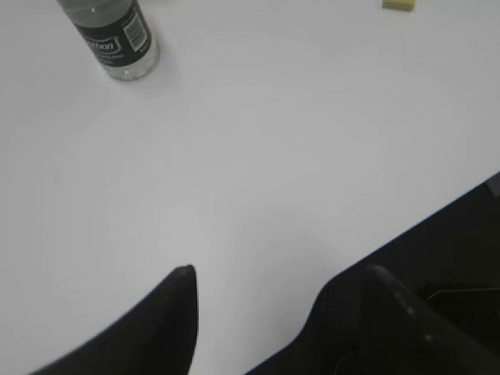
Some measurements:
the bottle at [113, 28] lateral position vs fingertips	13.4 centimeters left.
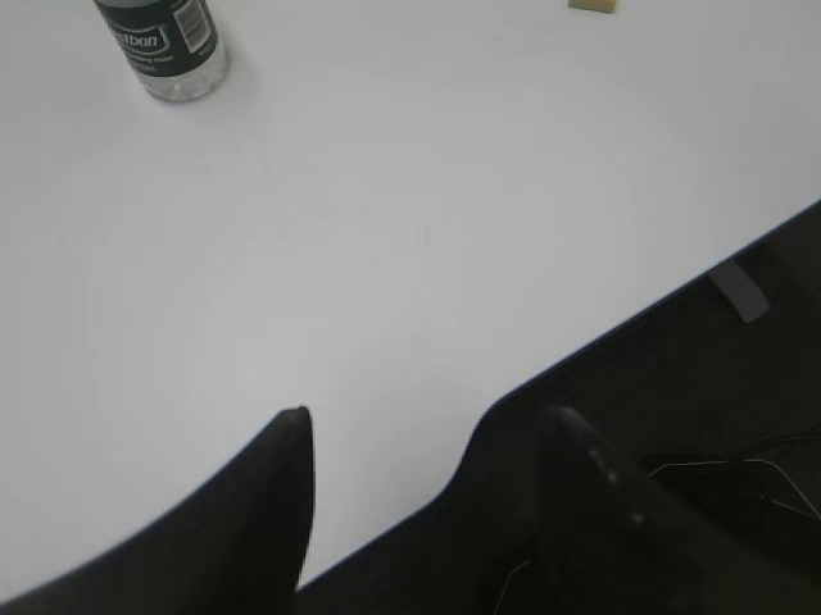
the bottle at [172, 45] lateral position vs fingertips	14.2 centimeters left.
